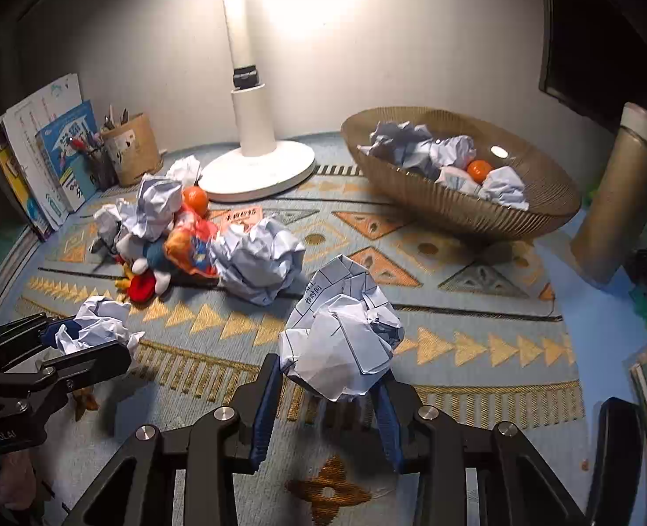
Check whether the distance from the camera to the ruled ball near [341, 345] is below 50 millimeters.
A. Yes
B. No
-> B. No
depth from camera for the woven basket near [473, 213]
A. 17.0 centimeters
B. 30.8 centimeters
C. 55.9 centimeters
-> A. 17.0 centimeters
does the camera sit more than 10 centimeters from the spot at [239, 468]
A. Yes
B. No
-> B. No
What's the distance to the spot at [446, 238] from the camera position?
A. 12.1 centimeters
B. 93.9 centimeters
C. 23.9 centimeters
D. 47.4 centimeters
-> C. 23.9 centimeters
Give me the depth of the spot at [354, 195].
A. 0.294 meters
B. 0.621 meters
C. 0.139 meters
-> A. 0.294 meters
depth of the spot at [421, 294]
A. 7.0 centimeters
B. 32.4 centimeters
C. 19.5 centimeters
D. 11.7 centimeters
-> C. 19.5 centimeters
